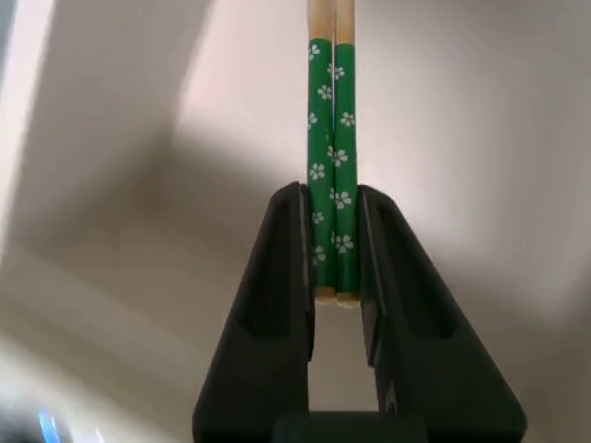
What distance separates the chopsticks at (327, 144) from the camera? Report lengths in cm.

The scene depth at the chopsticks at (327, 144) is 13.6 cm.

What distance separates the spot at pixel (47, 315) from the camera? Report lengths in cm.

The scene depth at the spot at pixel (47, 315) is 23.6 cm.

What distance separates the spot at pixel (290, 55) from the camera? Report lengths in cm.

The scene depth at the spot at pixel (290, 55) is 31.0 cm.

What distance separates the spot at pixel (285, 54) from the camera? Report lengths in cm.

The scene depth at the spot at pixel (285, 54) is 31.0 cm.

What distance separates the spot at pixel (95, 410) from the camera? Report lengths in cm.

The scene depth at the spot at pixel (95, 410) is 20.8 cm.

